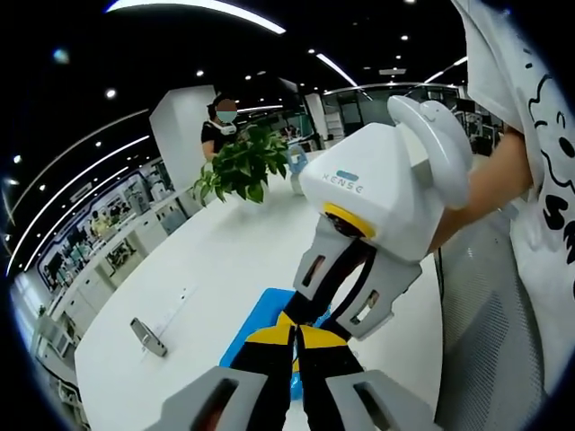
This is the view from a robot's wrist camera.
1. Distance from camera to the spot at pixel (186, 98) minus distance to the spot at pixel (305, 117): what is it? Measure in meters. Round it.
0.3
2. Work out how far the spot at pixel (172, 163) is from the camera's viewpoint. Measure in meters. Round it.
2.5
3. What is the direct line distance between the spot at pixel (419, 312) and the spot at pixel (233, 379)? Measure in meters. Round it.
0.3
4. Order the spot at pixel (207, 94) and the spot at pixel (349, 93) by distance to the camera: which is closest?
spot at pixel (207, 94)
5. What is the Euclidean distance between the spot at pixel (172, 163) and the spot at pixel (305, 117)? Measure in meters. Round it.
2.3
6. Of the spot at pixel (233, 379) and the spot at pixel (419, 312), which lies nearer to the camera?
spot at pixel (233, 379)
7. Estimate the distance that separates the spot at pixel (186, 98) and the spot at pixel (207, 94). Measure in meters. Round it.
0.5
